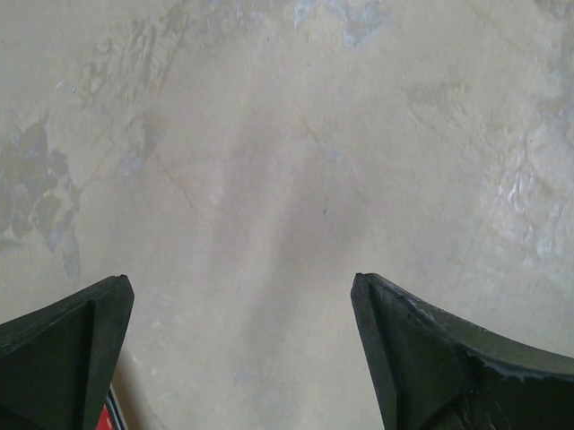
In this picture, how far from the camera is point 158,321? In centimetres, please. Digits only.
24.4
What's the distance from my viewpoint to point 217,222? In centimetres, please. Digits only.
24.4
the depth at point 294,96? In centimetres, please. Digits only.
24.3
Tell me which of point 47,72 and point 43,373 sits nearer to the lens.
point 43,373
Can you tell how far point 234,326 is from the camera? In centimetres, please. Digits only.
23.9
distance from camera to point 77,239? In centimetres, please. Digits only.
25.3
